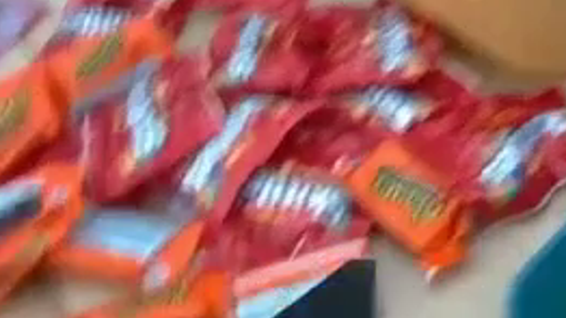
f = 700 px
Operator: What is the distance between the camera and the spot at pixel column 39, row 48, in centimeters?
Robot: 43.6 centimetres.
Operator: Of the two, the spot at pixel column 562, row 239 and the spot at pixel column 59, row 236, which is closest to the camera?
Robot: The spot at pixel column 562, row 239.
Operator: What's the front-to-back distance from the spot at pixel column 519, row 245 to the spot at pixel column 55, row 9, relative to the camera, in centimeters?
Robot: 16.8 centimetres.
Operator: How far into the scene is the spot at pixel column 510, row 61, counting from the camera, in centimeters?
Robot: 32.6 centimetres.
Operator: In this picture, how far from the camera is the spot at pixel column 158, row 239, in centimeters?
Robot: 32.6 centimetres.
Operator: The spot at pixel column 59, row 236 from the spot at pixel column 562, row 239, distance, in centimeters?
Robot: 21.7 centimetres.
